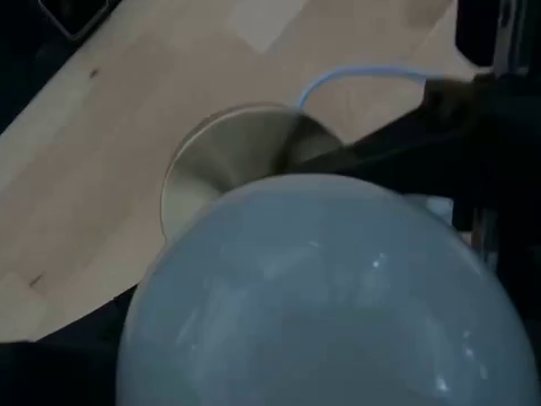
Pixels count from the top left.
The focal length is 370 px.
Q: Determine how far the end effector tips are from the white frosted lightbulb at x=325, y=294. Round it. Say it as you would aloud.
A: Five centimetres.
